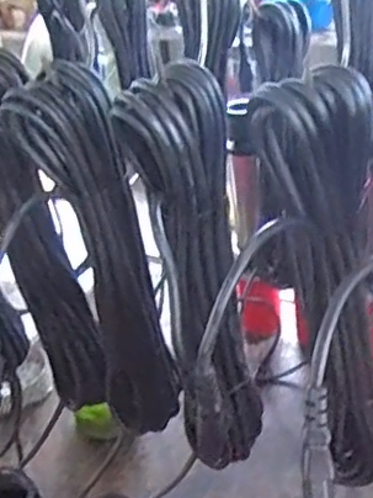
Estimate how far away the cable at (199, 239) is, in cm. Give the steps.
Endpoints: (161, 76), (248, 453)
Actual span ≈ 29.7 cm
Apparent span = √((248 − 161)² + (453 − 76)²) = 387 px
Focal length ≈ 680 px
Distance from the camera = focal length × actual span ÷ apparent span = 680 × 29.7 ÷ 387 = 52.2 cm
